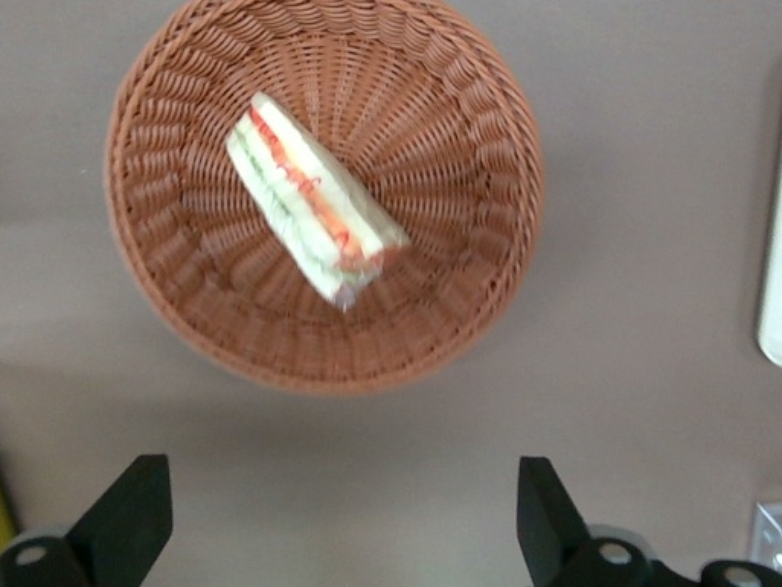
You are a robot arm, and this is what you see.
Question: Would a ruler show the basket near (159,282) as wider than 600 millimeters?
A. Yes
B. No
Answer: B.

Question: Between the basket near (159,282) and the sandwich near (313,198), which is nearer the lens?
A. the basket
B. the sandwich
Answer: B.

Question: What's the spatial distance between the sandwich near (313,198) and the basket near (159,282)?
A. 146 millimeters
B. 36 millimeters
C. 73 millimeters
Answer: A.

